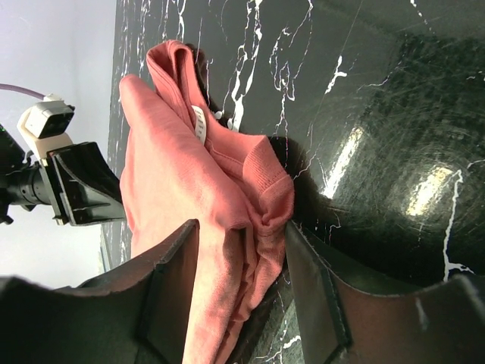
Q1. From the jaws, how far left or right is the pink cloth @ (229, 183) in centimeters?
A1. left by 0.7cm

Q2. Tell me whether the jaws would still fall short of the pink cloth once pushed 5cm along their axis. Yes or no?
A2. no

